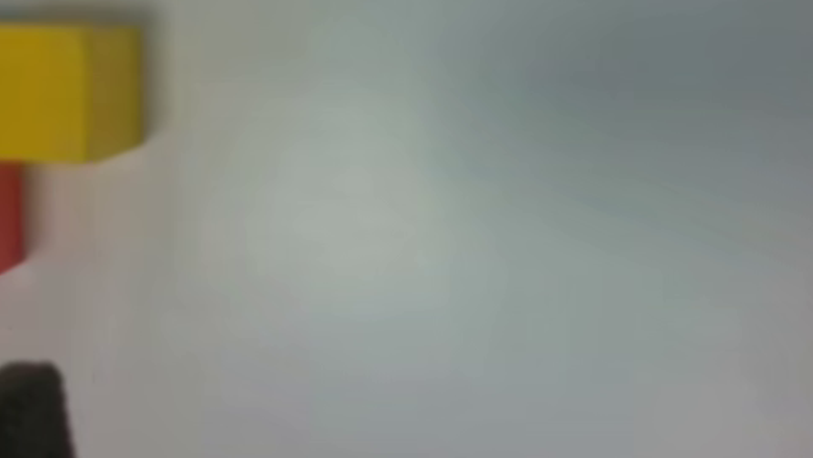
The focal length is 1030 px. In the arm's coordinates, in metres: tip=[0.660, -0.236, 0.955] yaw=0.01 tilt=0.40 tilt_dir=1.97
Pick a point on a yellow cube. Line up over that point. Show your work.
Yellow cube: pixel (38, 90)
Where the gripper would land: (507, 222)
Offset right in the picture ≈ -0.128 m
Offset up in the picture ≈ 0.039 m
Picture right, in the arm's axes = (cos(yaw), sin(yaw)) = (cos(0.01), sin(0.01)) = (1.000, 0.010)
Picture up, in the arm's axes = (-sin(yaw), cos(yaw)) = (-0.010, 1.000)
Move = offset right × picture right + offset up × picture up = -0.128 × (1.000, 0.010) + 0.039 × (-0.010, 1.000) = (-0.128, 0.038) m
Target = tip + move = (0.660, -0.236) + (-0.128, 0.038) = (0.532, -0.198) m
Distance to move = √((-0.128)² + 0.038²) = 0.134 m
Already lined up (within 0.02 m)? 0.134 ≥ 0.02, so no
